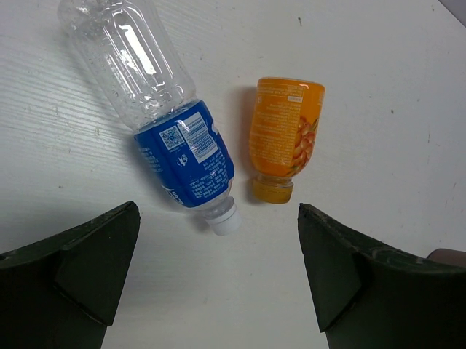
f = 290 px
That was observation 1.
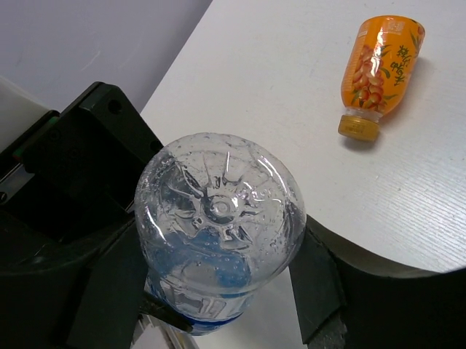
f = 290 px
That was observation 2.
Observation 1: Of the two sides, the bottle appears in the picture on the left.
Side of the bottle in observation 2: right.
